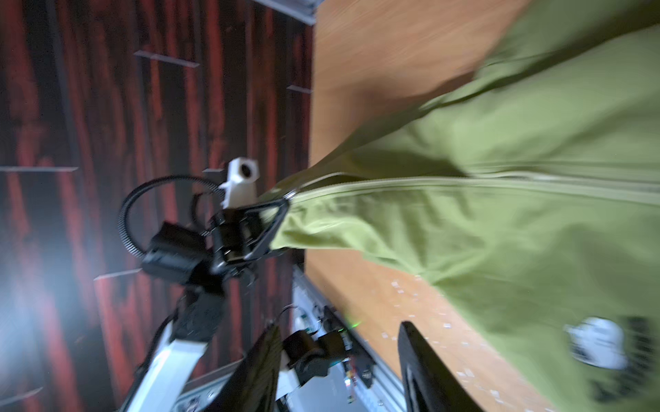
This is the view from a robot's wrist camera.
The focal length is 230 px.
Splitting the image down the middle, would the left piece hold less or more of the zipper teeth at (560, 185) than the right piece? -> less
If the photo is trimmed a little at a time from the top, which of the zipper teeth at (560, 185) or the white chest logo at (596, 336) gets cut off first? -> the zipper teeth
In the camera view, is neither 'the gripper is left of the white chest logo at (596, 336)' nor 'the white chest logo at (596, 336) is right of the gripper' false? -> yes
